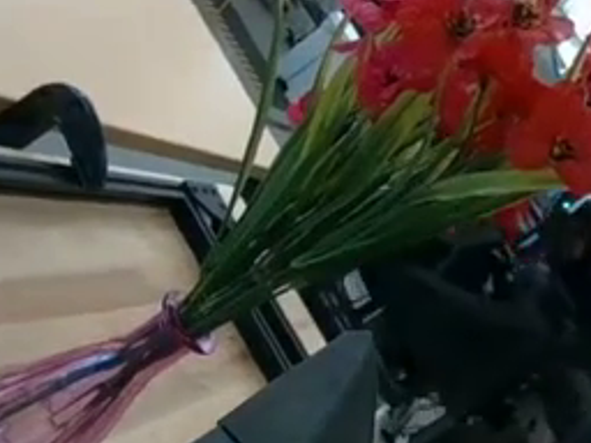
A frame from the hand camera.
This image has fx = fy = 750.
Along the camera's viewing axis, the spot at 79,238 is 60.3 cm out.
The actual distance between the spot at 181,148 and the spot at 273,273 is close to 59.6 cm.
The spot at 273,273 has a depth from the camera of 31.4 cm.
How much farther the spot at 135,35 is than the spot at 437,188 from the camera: 71.0 cm.
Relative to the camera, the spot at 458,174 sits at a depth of 25.1 cm.
